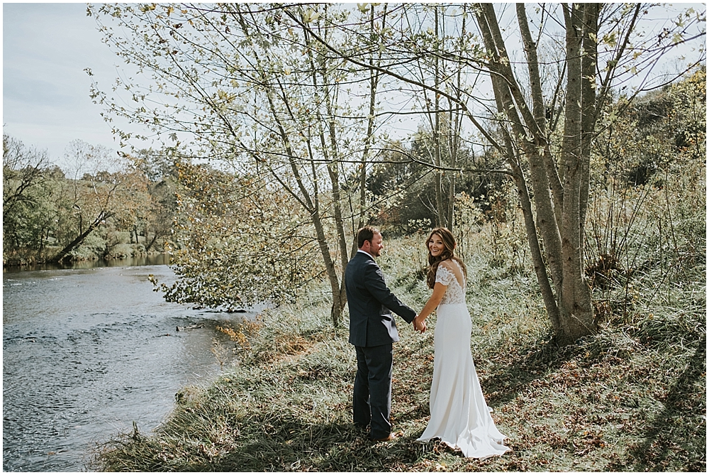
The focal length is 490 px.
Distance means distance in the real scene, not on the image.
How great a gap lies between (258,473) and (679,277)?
567 centimetres

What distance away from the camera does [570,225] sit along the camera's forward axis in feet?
19.4

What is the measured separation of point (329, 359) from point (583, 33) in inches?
198

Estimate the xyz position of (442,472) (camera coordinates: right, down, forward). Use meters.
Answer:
(0.68, 1.83, 3.83)

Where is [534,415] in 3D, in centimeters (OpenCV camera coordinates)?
(173, 171, 471)

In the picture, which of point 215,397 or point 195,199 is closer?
point 215,397

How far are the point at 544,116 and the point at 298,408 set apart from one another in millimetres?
4459

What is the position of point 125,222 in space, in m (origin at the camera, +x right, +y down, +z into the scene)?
(-13.59, -0.89, 29.22)

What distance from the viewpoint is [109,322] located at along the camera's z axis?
1345cm

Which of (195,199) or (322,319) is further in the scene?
(322,319)

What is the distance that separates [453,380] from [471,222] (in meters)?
7.40

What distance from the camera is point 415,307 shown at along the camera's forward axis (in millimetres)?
9055

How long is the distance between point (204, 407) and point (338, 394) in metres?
1.61

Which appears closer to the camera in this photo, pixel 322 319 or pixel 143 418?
pixel 143 418

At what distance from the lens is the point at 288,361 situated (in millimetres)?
7352

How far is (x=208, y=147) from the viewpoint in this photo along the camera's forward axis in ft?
24.3

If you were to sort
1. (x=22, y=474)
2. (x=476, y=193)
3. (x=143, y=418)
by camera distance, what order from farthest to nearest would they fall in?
1. (x=476, y=193)
2. (x=143, y=418)
3. (x=22, y=474)

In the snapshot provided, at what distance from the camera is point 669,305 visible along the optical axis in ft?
19.3

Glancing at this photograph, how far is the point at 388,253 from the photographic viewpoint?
1341 centimetres

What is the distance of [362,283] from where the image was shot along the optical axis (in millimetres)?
4555

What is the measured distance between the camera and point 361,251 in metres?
4.71

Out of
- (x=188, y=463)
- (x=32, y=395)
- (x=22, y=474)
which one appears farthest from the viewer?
(x=32, y=395)

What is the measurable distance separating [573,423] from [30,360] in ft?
35.0
